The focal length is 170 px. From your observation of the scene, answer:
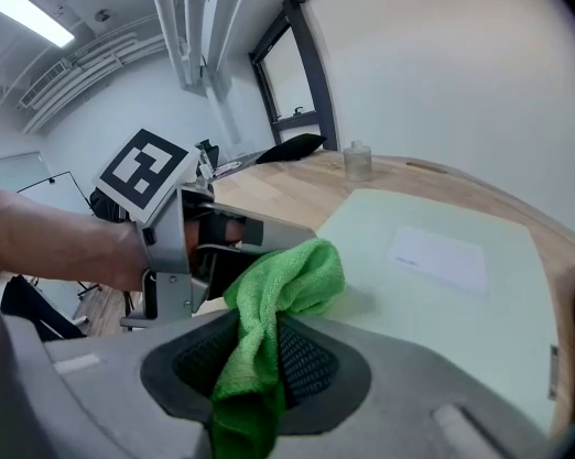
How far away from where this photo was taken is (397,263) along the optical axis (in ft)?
0.425

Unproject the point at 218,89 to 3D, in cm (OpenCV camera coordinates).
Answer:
(-87.3, -194.4, 175.2)

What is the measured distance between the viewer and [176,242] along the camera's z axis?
0.089 m

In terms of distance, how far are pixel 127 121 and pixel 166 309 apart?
120.56 inches

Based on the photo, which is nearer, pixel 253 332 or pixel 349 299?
pixel 253 332

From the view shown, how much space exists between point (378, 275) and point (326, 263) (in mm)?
49

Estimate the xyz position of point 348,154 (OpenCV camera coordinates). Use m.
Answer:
(0.151, -0.178, 0.378)

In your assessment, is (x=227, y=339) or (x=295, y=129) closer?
(x=227, y=339)

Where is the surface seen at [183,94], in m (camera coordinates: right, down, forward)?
(-1.428, -1.997, 1.706)

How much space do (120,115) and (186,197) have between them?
10.179ft

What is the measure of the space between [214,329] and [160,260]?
0.058m

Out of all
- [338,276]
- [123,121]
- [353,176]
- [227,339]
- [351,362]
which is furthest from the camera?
[123,121]

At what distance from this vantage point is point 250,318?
0.303 ft

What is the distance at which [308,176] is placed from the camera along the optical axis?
501 millimetres

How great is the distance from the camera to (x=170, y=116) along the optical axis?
1761mm

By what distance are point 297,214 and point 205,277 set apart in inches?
9.38

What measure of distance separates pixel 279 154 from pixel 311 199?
0.472 m

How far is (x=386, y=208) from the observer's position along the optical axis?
0.191 metres

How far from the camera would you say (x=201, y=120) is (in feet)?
6.510

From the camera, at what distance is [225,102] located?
6.138ft

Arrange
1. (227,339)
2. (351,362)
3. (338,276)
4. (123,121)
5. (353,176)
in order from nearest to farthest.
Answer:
1. (351,362)
2. (227,339)
3. (338,276)
4. (353,176)
5. (123,121)

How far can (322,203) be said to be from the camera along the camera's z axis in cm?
34.9

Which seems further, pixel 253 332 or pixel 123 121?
pixel 123 121
